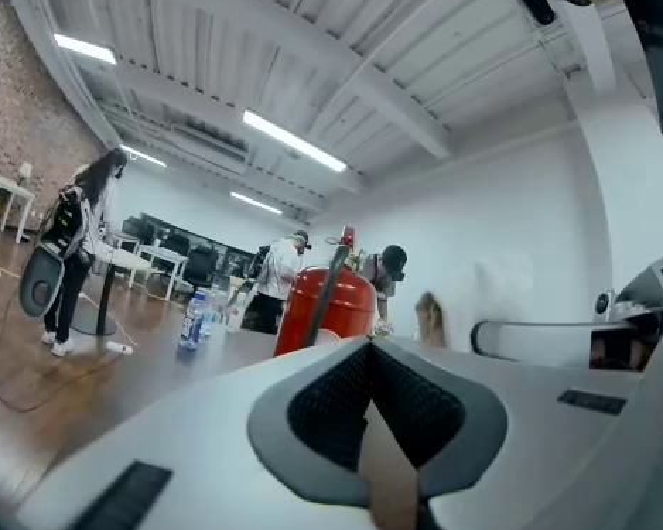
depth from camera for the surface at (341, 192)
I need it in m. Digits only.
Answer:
4.4
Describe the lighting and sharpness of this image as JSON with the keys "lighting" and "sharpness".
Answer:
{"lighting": "bright indoor light from ceiling fixtures", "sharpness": "somewhat soft"}
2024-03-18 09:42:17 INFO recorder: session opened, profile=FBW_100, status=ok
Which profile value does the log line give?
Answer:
The log line gives the profile as FBW_100.
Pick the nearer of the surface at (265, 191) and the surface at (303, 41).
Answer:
surface at (303, 41)
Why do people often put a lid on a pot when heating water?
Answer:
A lid keeps heat in, so the water boils sooner.
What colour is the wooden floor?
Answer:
The wooden floor is brown.
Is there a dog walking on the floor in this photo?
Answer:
No, there is no dog to be seen on the floor.
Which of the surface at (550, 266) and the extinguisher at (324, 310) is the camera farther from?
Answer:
surface at (550, 266)
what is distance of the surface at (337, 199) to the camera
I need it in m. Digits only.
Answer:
4.5
